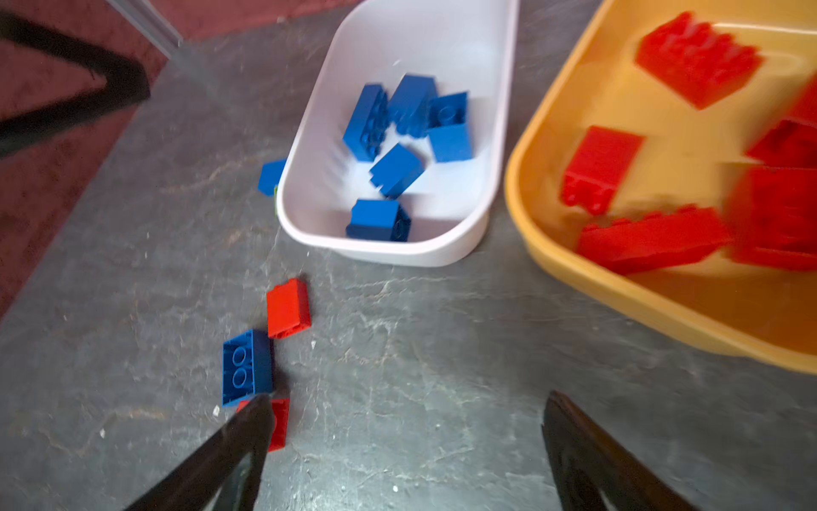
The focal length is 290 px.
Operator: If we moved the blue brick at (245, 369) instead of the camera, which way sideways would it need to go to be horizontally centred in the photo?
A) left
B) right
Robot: B
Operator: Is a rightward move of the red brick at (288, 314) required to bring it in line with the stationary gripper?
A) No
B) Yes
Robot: B
